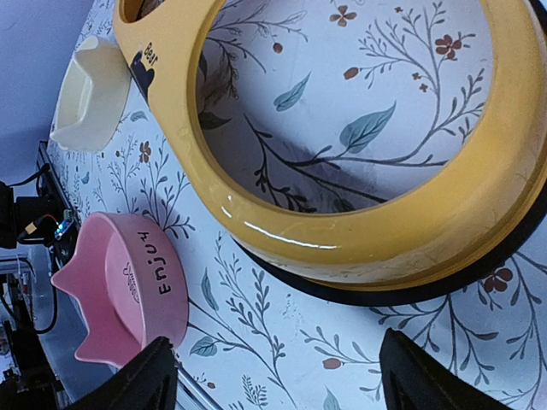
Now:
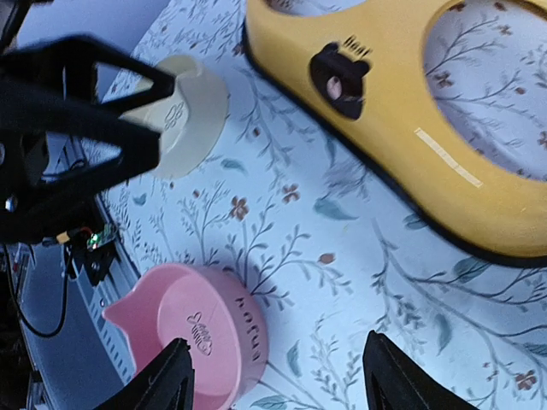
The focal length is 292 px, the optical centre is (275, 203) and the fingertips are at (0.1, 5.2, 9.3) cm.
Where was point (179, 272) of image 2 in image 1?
[105, 226]
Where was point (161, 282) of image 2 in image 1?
[96, 241]
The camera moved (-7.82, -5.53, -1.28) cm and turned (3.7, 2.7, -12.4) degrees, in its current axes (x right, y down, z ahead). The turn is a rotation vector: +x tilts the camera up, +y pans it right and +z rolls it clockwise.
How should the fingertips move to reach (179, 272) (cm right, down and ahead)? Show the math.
Match in image 1: (105, 226)
Lens distortion: too large to triangulate
Depth ≈ 22.3 cm
Right of the camera ≈ -7.8 cm
Down from the camera ≈ 5.6 cm
From the fingertips = (right, down, depth) − fingertips = (-7.8, 5.6, 22.3) − (0.1, 5.2, 9.3) = (-7.9, 0.4, 13.0) cm
Between the fingers? no
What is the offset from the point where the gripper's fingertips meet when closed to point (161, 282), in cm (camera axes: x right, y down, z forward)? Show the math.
Match in image 1: (96, 241)
Lens distortion: too large to triangulate
Depth ≈ 23.0 cm
Right of the camera ≈ -9.7 cm
Down from the camera ≈ 6.7 cm
From the fingertips = (right, down, depth) − fingertips = (-9.7, 6.7, 23.0) − (0.1, 5.2, 9.3) = (-9.8, 1.5, 13.7) cm
Between the fingers? no
